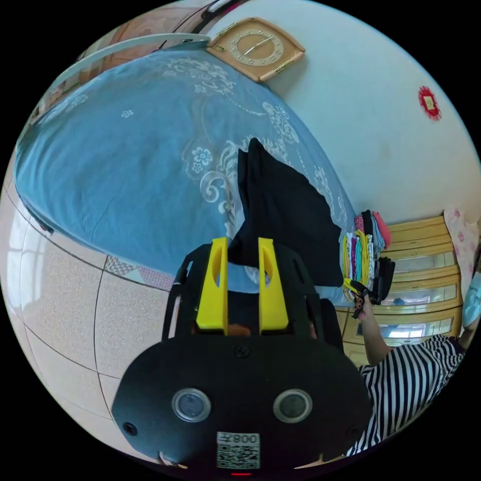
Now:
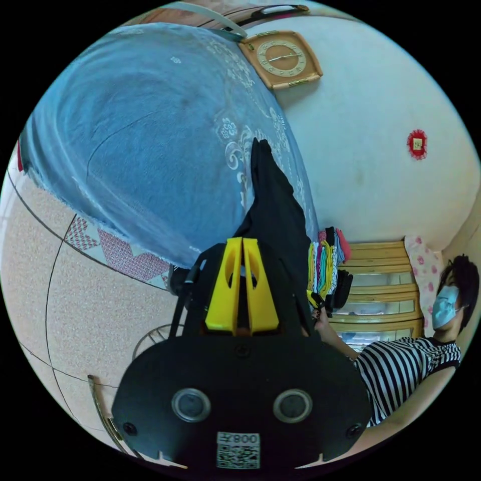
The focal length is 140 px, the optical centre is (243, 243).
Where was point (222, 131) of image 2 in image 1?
[193, 167]
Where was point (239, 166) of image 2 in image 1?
[220, 195]
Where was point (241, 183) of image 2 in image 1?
[224, 213]
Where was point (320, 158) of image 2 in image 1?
[338, 138]
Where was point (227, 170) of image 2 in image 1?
[205, 207]
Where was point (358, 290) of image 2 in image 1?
[403, 277]
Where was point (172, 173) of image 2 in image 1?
[148, 238]
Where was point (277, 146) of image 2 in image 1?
[279, 143]
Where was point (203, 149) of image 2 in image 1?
[172, 200]
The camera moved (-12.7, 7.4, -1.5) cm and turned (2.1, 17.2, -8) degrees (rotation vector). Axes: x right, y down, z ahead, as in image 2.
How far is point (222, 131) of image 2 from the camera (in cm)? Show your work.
Same point in image 1: (193, 167)
Lens distortion: too large to triangulate
Depth by eye ≈ 27.1 cm
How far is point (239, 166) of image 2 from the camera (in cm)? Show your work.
Same point in image 1: (220, 195)
Lens distortion: too large to triangulate
Depth by eye ≈ 32.5 cm
